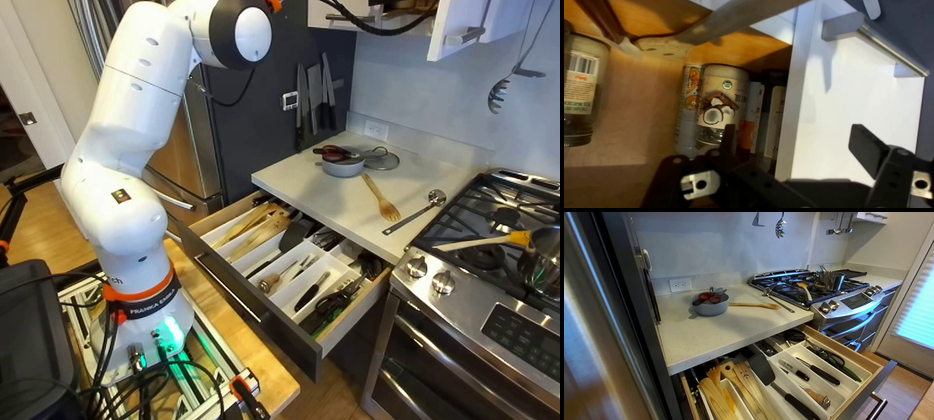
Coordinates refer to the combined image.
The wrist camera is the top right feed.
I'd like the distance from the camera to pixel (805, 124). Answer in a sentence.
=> The estimated depth of pixel (805, 124) from the camera is 0.182 m.
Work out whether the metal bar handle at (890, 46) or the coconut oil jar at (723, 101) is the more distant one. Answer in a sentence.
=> Of the metal bar handle at (890, 46) and the coconut oil jar at (723, 101), the more distant from the viewpoint is the coconut oil jar.
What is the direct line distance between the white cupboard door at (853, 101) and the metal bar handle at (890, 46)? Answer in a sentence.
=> The distance from the white cupboard door at (853, 101) to the metal bar handle at (890, 46) is 0.062 m.
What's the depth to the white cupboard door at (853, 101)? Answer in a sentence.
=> The white cupboard door at (853, 101) appears at a camera distance of 0.227 m.
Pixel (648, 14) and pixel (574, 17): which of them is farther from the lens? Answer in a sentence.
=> Between pixel (648, 14) and pixel (574, 17), the greater distance from the camera belongs to pixel (574, 17).
